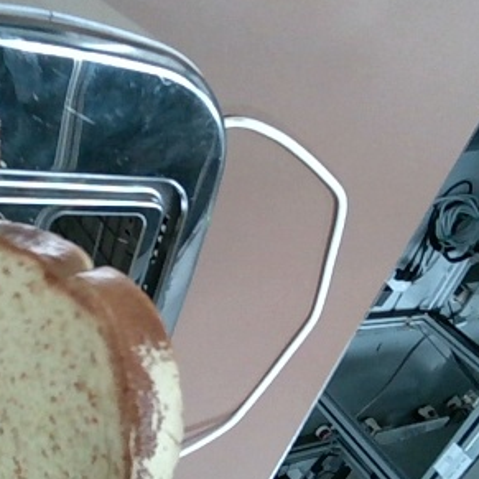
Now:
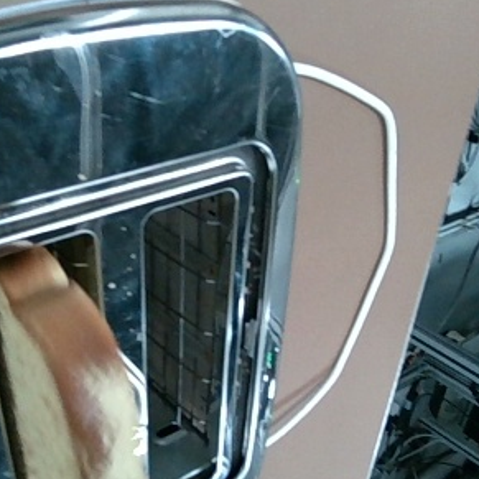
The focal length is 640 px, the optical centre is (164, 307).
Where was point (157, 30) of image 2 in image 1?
[104, 60]
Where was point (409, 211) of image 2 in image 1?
[340, 291]
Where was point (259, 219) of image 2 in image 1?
[162, 250]
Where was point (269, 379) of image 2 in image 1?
hidden
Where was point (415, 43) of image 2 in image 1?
[383, 142]
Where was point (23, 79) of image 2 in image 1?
out of view
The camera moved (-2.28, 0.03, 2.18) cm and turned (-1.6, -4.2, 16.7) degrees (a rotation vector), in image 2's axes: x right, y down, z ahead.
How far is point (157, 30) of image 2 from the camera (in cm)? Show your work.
Match in image 1: (104, 60)
Lens distortion: small
Without the rotation = (104, 60) rotated by (1.6, 4.2, -16.7) degrees = (79, 63)
Disparity in x = 79 - 157 = -78 px
Pixels from centre = 79 - 164 = -85 px
Depth = (focal length * move right - pixels from centre * move ahead) / disparity = (640 * (-2.28) - (-85) * 2.18) / (-78) = (-1459.2 - (-185.3)) / (-78) = -1273.9 / (-78) = 16.3 cm
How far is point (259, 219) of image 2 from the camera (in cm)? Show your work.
Match in image 1: (162, 250)
Lens distortion: small
Without the rotation = (162, 250) rotated by (1.6, 4.2, -16.7) degrees = (189, 228)
Disparity in x = 189 - 259 = -70 px
Pixels from centre = 189 - 164 = 25 px
Depth = (focal length * move right - pixels from centre * move ahead) / disparity = (640 * (-2.28) - 25 * 2.18) / (-70) = (-1459.2 - 54.5) / (-70) = -1513.7 / (-70) = 21.6 cm
